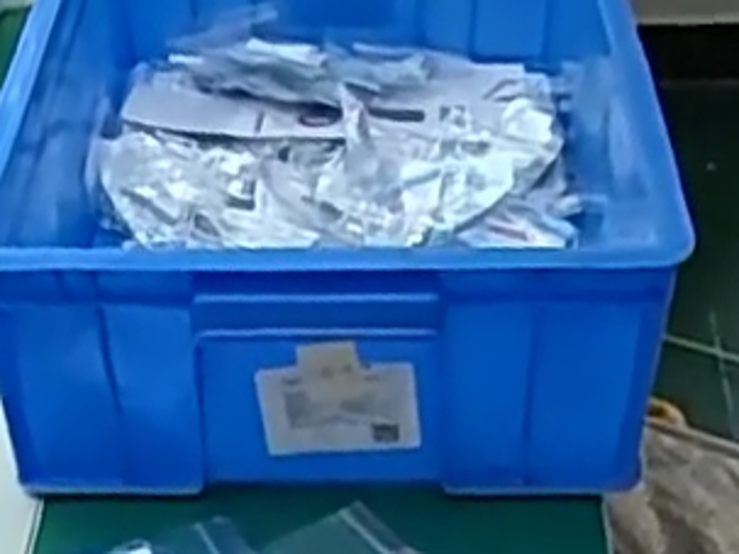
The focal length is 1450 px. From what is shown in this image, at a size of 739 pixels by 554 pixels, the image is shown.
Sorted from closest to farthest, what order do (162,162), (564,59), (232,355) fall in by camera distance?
1. (232,355)
2. (162,162)
3. (564,59)

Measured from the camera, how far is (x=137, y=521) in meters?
0.75

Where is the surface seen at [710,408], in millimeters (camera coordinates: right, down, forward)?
(435, 169, 1870)

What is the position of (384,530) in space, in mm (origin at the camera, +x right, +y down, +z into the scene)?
(7, 131, 740)

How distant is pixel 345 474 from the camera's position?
76.2cm

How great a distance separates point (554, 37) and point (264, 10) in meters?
0.21

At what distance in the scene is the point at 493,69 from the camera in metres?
1.07

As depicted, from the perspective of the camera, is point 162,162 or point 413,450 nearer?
point 413,450

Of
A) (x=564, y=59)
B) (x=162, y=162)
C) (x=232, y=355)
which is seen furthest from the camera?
(x=564, y=59)

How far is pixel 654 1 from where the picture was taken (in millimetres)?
2227

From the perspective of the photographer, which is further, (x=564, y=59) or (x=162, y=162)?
(x=564, y=59)

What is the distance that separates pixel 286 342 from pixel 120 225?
27.7 centimetres

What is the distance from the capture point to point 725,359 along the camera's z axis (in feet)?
6.17

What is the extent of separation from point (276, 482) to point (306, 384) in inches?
2.77

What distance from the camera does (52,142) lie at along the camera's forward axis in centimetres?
92.2

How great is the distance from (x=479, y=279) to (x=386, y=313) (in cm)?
4.6

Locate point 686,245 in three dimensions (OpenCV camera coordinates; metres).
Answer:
(0.144, -0.014, 0.673)

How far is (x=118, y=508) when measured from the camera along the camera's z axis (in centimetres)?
75.8

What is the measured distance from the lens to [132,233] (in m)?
0.93

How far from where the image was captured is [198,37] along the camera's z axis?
3.468 ft

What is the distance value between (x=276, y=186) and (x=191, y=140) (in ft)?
0.23

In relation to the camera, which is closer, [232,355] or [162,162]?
[232,355]

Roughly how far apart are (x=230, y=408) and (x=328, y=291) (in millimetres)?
105
